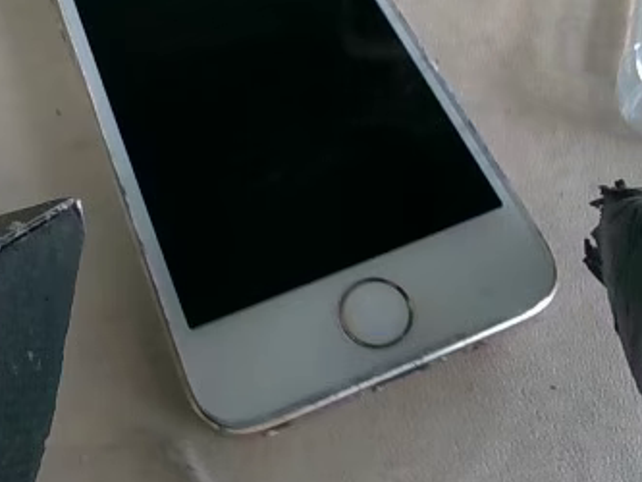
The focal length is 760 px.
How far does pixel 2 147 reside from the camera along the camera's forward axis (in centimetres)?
12.1

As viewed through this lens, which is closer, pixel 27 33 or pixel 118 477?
pixel 118 477

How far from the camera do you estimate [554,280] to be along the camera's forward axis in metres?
0.113

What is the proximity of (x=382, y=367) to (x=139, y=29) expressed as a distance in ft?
0.226

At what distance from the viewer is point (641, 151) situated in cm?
12.2

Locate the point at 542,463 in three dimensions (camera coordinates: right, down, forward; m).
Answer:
(0.028, 0.028, 0.103)

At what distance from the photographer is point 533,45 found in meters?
0.131

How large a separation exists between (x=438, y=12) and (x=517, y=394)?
0.067 m

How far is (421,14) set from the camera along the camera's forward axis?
0.134 metres

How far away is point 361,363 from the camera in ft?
0.351

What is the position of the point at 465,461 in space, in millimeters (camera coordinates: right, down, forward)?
(18, 28, 103)

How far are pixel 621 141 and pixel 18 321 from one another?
0.308 ft

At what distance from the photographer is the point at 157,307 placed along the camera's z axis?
11.0cm

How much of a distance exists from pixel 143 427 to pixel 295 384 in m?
0.021

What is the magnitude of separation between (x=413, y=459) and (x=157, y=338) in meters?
0.038

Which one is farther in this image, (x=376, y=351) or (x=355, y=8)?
(x=355, y=8)

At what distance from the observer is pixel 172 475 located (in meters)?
0.101

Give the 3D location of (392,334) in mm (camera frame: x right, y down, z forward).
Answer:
(10, 13, 108)

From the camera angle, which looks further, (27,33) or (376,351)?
(27,33)

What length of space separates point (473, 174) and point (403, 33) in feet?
0.094

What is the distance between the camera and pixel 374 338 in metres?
0.108
